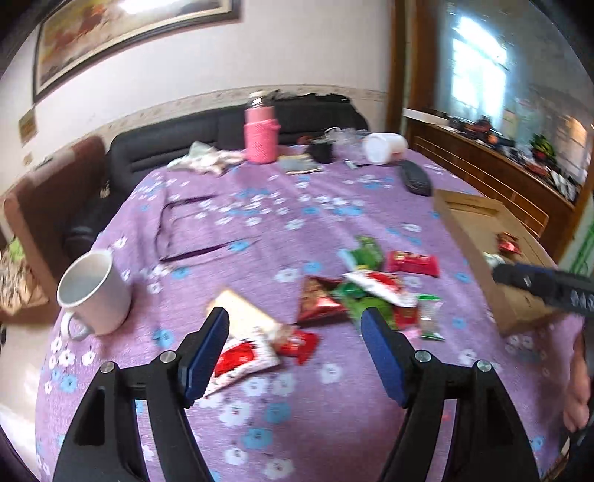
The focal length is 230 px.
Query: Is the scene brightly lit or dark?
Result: Brightly lit.
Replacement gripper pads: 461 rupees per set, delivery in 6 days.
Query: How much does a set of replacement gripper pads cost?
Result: A set of replacement gripper pads costs 461 rupees.
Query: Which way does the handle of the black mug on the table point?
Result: The mug is white; its handle points left.
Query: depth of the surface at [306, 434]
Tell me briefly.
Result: Around 12.9 centimetres.
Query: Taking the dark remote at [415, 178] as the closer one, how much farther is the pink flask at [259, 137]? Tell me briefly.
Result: The gap is 8.7 centimetres.
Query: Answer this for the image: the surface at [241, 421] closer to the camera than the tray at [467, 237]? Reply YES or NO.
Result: YES
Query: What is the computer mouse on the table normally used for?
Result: It is used to move the pointer and click on things on a computer.
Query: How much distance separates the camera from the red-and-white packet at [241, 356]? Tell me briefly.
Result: Close to 16.5 centimetres.
